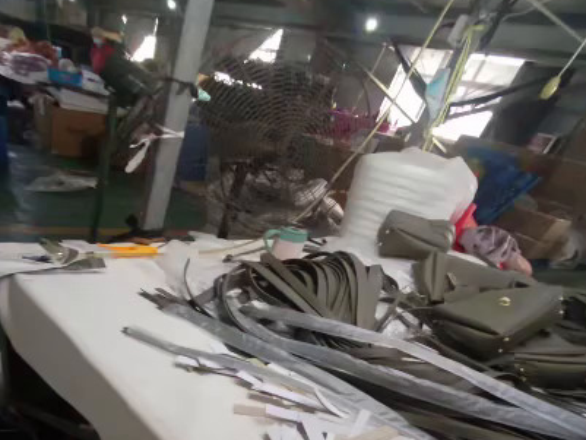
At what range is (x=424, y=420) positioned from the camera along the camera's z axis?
62.0 cm

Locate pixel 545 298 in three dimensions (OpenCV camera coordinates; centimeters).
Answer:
(56.2, 22.7, 100.7)

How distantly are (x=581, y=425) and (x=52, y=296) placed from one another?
3.107ft

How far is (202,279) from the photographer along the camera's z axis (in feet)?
3.269

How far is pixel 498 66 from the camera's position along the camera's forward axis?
797.0 cm

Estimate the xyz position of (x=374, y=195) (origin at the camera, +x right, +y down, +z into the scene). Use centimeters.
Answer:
(25.0, -8.4, 151.9)

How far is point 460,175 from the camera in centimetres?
146.5

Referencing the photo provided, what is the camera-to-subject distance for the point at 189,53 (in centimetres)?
109.9

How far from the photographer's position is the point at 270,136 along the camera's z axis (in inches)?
62.73

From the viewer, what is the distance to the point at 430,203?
150.7 centimetres

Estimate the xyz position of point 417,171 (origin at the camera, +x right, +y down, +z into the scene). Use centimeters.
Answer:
(35.9, -16.4, 146.3)

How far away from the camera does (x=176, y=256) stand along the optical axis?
41.51 inches

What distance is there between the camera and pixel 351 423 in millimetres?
569
